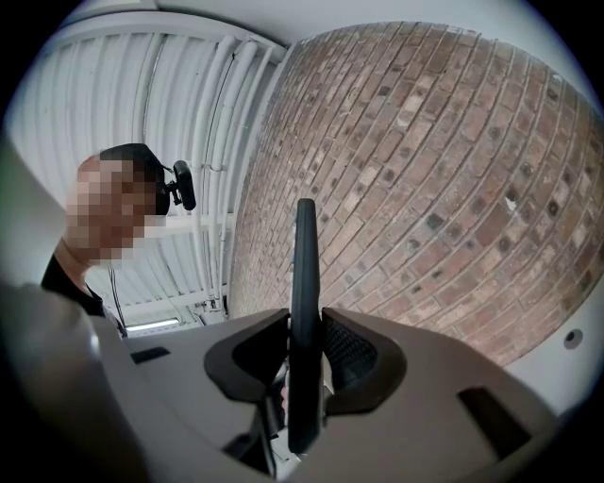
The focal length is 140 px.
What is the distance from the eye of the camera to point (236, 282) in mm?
1835

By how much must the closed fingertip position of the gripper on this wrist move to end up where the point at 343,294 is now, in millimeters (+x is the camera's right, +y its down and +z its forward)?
(158, 165, 423)

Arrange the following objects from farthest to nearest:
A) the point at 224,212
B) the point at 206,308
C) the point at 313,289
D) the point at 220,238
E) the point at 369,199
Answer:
the point at 206,308
the point at 220,238
the point at 224,212
the point at 369,199
the point at 313,289

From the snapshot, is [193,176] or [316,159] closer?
[316,159]

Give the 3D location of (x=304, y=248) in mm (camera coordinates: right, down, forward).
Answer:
(0, 8, 118)

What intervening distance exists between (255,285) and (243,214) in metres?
0.674

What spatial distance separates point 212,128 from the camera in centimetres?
81.2

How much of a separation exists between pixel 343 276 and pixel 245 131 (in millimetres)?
1227

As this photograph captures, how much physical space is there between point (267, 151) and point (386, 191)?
814 millimetres

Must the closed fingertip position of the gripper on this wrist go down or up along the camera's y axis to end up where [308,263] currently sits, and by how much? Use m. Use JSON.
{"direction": "up", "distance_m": 0.034}

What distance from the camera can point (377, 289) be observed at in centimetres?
42.1

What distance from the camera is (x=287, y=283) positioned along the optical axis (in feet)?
2.703

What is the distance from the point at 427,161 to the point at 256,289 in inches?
55.14

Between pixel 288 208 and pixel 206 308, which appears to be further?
pixel 206 308

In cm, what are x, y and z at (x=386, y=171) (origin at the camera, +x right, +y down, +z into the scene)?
(24.0, -20.0, 36.1)

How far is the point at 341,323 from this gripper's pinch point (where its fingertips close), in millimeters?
40

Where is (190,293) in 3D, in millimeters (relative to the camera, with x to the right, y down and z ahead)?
(-2355, 1122, 2361)

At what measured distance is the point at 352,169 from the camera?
44.1 centimetres

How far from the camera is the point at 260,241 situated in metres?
1.035

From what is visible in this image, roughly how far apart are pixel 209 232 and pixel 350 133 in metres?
1.551

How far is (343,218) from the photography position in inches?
19.42

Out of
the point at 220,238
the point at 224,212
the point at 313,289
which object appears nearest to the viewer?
the point at 313,289

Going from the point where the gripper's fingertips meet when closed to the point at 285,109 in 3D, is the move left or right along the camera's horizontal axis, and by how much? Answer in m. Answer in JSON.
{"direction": "left", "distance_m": 0.107}

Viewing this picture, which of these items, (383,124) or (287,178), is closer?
(383,124)

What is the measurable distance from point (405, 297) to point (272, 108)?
126.9 centimetres

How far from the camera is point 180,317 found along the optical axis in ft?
7.939

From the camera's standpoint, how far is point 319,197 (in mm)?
568
